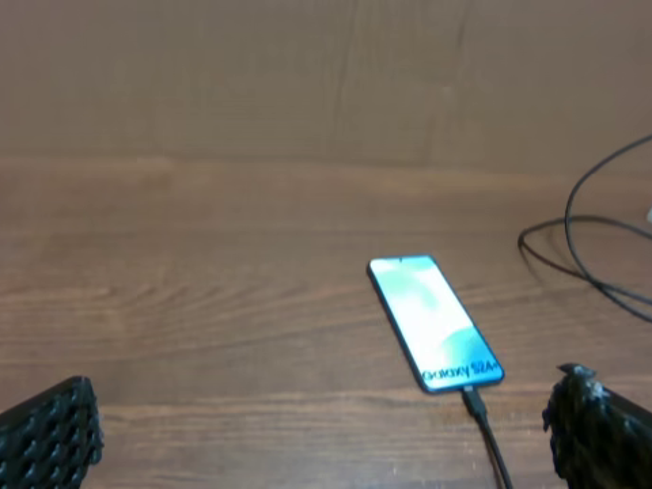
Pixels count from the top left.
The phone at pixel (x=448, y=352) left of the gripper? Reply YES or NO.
NO

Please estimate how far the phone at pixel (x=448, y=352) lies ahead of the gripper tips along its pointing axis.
Roughly 232mm

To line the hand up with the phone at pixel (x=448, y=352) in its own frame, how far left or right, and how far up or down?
Right by 119mm, down by 179mm

